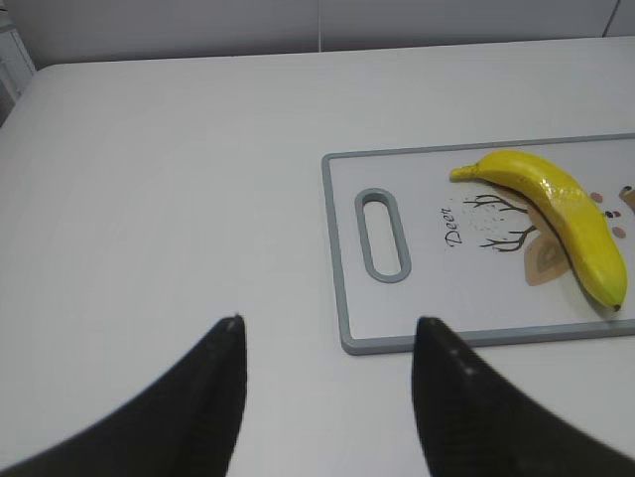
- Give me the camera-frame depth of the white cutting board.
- 413 mm
